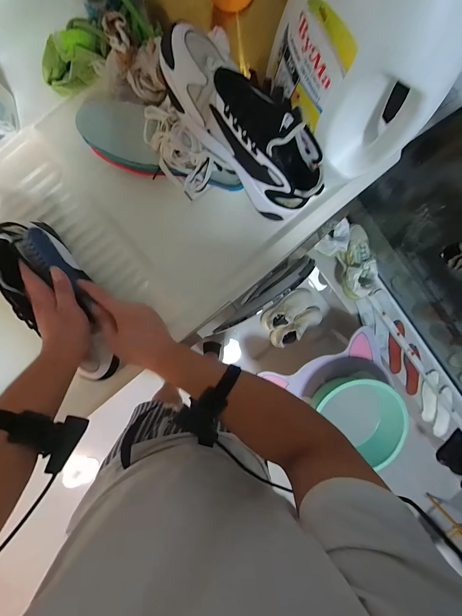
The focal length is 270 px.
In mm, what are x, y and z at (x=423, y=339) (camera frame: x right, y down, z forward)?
(1023, 168, 1439)

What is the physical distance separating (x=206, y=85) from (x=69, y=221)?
1.090 feet

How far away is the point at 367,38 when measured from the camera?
0.855ft

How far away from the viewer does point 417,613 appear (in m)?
0.18

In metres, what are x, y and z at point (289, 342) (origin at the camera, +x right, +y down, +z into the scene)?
(0.339, 0.199, 1.561)

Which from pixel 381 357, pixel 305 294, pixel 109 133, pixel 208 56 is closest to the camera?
pixel 208 56

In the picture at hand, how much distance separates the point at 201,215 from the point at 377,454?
1.31 meters

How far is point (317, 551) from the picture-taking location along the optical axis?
9.44 inches

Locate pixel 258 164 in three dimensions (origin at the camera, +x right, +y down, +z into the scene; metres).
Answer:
(0.039, -0.205, 0.386)

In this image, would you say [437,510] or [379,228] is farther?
[437,510]

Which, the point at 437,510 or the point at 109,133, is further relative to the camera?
the point at 437,510

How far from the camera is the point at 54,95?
45.5 cm

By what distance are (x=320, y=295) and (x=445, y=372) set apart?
0.79 metres

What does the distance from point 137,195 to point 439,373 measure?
1.72m

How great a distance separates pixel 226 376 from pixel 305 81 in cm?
39.8

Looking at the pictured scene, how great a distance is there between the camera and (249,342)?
4.946 ft

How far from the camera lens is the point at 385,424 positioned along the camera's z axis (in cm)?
114.0

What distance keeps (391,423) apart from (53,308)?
1260 millimetres

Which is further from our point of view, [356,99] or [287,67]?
[287,67]

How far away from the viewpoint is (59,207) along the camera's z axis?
0.50m

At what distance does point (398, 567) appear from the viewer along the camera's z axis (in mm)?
210

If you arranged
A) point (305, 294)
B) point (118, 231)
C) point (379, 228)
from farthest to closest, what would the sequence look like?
point (305, 294) → point (379, 228) → point (118, 231)

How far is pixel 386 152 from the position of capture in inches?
13.92
